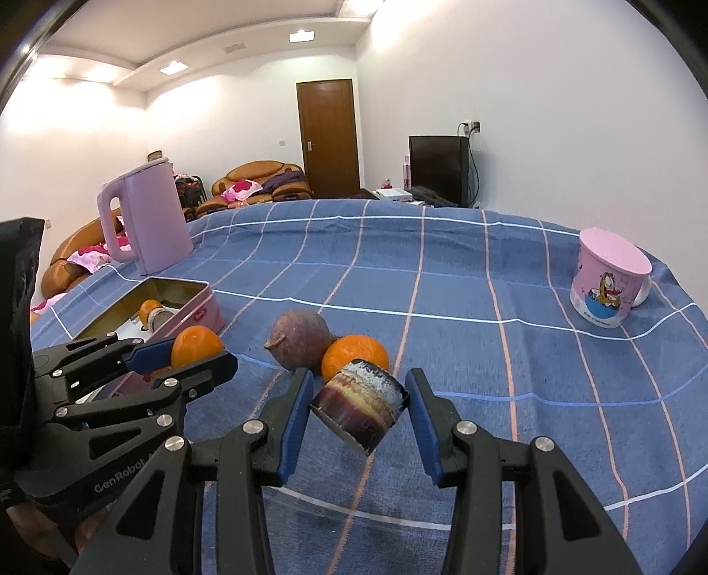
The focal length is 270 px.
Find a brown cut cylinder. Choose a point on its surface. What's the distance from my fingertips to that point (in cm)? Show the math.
Where the fingertips would meet: at (359, 379), depth ≈ 12.9 cm
Brown cut cylinder: at (361, 405), depth ≈ 9.7 cm
Ahead = object depth - fingertip depth = 9.7 - 12.9 = -3.2 cm
Right of the fingertips ≈ 0.0 cm
Down from the fingertips ≈ 0.1 cm
Distance = √(ahead² + right² + down²) = √((-3.2)² + 0.0² + 0.1²) = 3.2 cm
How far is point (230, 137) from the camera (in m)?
3.291
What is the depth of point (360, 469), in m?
0.137
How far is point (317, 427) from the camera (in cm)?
16.4
